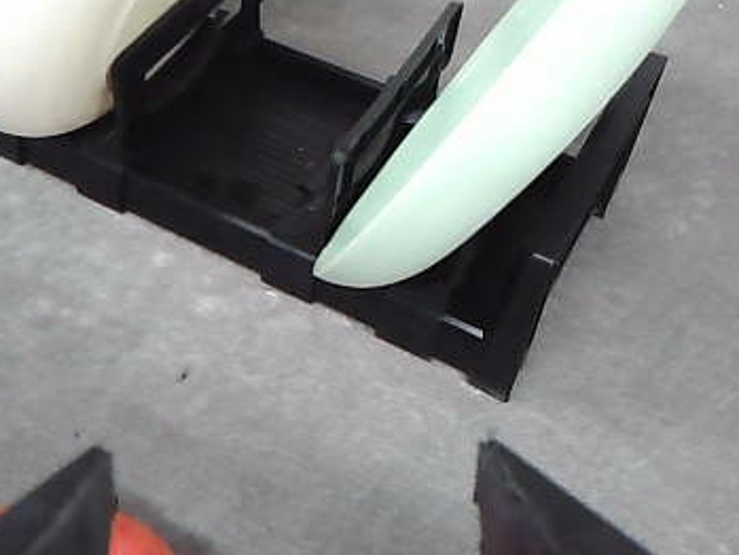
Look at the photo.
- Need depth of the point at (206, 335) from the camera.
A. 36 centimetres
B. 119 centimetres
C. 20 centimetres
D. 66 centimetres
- A.
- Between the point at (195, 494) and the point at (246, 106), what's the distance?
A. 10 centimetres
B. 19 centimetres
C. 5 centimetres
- B.
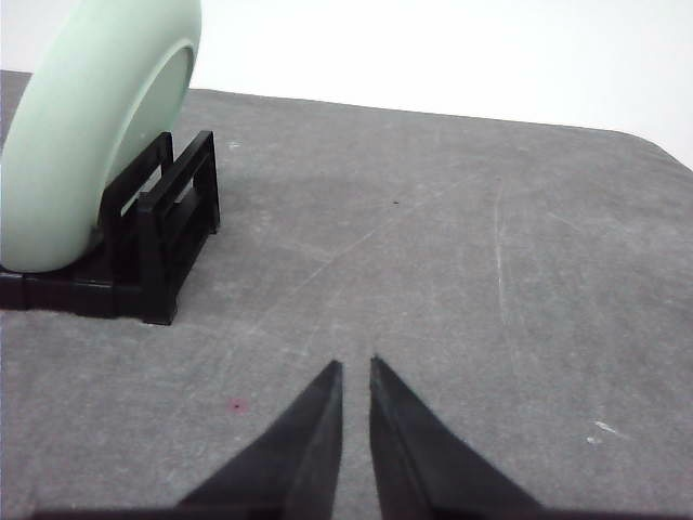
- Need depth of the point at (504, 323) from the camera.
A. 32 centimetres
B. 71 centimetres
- A.
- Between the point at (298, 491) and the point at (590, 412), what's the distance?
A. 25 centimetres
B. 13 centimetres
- A.
